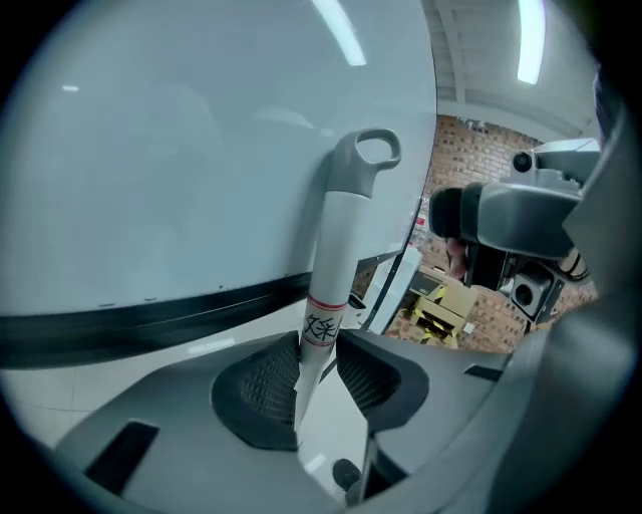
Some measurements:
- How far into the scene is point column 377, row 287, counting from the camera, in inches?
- 49.1 inches
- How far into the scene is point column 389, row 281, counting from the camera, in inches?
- 33.5 inches
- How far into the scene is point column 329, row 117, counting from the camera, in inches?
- 3.4 inches
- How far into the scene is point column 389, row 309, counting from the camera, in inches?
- 45.5 inches
